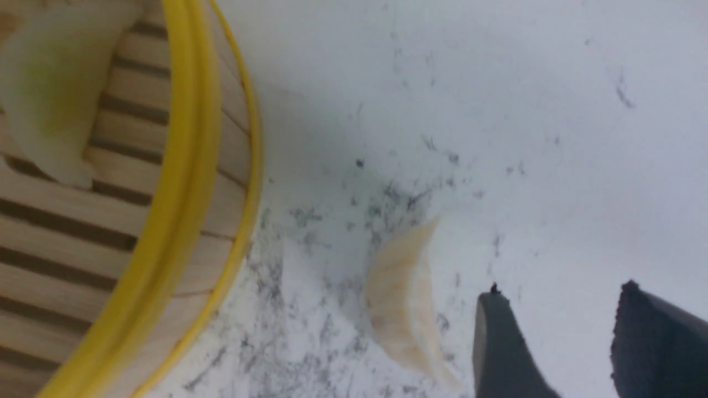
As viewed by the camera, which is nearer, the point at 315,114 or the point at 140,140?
the point at 140,140

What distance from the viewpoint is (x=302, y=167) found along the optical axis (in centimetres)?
18.6

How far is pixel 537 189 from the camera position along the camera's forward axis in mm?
182

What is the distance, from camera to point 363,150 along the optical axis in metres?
0.187

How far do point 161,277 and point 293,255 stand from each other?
66 millimetres

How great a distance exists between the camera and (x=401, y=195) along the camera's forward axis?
18.4 centimetres

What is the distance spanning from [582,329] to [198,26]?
0.155m

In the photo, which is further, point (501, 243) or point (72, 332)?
point (501, 243)

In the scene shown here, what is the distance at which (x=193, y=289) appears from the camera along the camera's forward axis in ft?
0.459

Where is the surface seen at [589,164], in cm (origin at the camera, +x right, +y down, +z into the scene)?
(8.2, -1.6, 18.3)

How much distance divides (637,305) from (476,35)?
0.127 metres

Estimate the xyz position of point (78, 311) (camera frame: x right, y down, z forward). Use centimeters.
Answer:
(-8.6, 3.1, 15.2)

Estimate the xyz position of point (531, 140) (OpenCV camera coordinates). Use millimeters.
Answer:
(61, -25, 185)

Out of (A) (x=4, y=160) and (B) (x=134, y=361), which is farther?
(A) (x=4, y=160)

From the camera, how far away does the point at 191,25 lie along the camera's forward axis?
5.07 inches

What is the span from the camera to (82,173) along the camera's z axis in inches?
6.01

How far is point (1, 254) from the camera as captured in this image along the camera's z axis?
15.3 cm

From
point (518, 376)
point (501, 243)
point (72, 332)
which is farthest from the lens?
point (501, 243)

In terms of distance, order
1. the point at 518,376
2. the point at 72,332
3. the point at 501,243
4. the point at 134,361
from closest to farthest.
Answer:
the point at 518,376 → the point at 134,361 → the point at 72,332 → the point at 501,243

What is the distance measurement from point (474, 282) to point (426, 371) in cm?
3.5

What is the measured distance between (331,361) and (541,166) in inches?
4.05

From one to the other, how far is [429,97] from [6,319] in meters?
0.157

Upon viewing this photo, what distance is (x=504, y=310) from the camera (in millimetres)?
101
